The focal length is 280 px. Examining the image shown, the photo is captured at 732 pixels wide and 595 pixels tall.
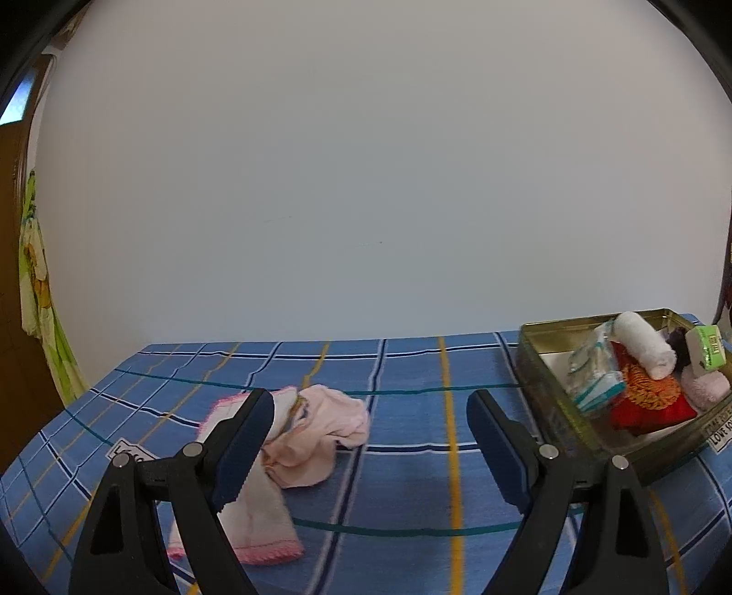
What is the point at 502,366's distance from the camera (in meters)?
0.27

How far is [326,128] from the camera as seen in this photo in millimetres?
283

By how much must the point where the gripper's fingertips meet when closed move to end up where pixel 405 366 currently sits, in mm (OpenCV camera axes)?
(39, 22, 168)

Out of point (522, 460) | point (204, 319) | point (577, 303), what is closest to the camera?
point (522, 460)

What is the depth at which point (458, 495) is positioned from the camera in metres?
0.14

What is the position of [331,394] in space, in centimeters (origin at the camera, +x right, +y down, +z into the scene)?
(-3.2, 7.1, 23.9)

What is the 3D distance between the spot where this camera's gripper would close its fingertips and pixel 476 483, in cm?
10.5

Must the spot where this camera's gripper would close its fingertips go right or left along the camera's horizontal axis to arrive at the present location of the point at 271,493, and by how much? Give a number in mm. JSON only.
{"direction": "left", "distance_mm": 57}

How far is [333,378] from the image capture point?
0.29 m

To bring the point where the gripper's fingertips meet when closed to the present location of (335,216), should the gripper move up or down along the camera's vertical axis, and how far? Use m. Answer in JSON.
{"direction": "up", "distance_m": 0.152}

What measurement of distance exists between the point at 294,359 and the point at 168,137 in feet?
1.36

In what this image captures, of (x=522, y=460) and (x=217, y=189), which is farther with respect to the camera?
(x=217, y=189)

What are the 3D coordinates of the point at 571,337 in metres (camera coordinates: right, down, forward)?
(0.227, 0.026, 0.256)

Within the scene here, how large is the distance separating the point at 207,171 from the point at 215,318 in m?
0.23

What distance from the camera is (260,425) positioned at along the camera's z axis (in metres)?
0.09

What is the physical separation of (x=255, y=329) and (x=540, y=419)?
1.245ft

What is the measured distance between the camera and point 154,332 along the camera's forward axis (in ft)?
1.45

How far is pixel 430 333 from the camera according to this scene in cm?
36.1

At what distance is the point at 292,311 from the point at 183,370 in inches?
7.39

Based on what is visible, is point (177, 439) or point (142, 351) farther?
point (142, 351)

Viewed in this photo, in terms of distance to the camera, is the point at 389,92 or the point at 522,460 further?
the point at 389,92

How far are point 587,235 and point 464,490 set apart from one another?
34.2 centimetres

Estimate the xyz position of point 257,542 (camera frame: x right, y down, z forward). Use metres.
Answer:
(-0.061, 0.126, 0.107)

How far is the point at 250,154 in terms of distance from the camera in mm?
304

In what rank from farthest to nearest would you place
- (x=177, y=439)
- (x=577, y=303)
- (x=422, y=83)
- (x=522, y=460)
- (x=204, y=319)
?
(x=204, y=319)
(x=577, y=303)
(x=422, y=83)
(x=177, y=439)
(x=522, y=460)

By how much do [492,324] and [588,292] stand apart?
15.8cm

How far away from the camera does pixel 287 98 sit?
0.885ft
